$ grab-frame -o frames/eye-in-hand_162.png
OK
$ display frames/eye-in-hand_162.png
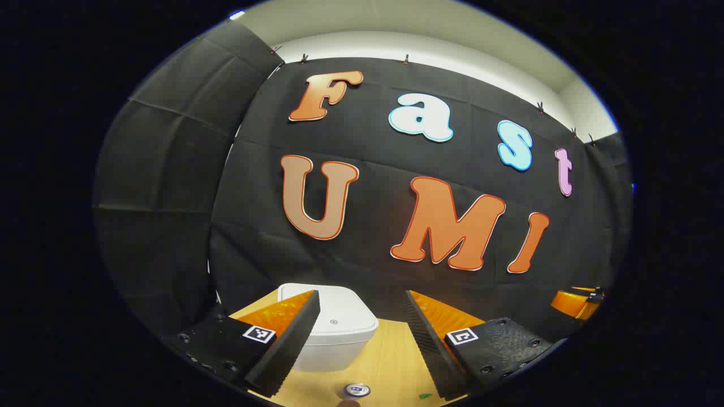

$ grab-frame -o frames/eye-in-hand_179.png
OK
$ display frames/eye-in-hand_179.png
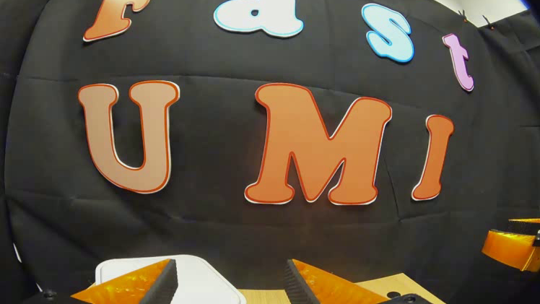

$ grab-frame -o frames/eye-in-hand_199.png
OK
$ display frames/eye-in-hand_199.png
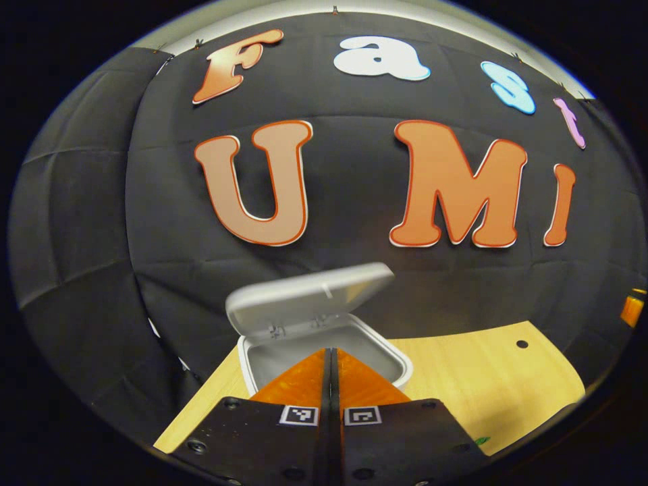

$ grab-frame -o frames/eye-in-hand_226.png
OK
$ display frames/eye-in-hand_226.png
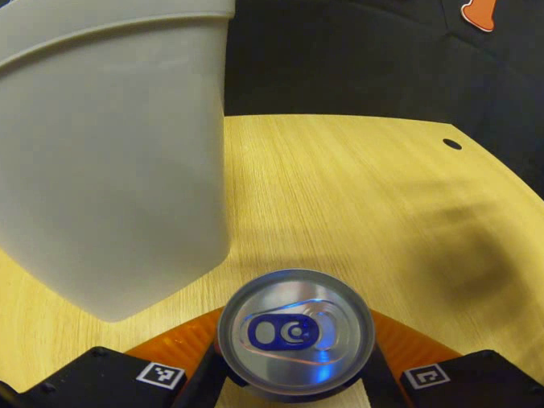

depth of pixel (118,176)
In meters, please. around 0.147 metres
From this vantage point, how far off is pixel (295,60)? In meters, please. around 0.456 metres
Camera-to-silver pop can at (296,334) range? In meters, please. around 0.100 metres
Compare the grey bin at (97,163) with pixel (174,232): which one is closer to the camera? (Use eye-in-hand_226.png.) the grey bin at (97,163)
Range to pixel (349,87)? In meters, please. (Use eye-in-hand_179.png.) around 0.589 metres
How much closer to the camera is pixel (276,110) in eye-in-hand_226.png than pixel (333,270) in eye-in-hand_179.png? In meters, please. 0.112 metres
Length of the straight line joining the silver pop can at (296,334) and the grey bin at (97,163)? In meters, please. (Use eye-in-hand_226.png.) around 0.153 metres
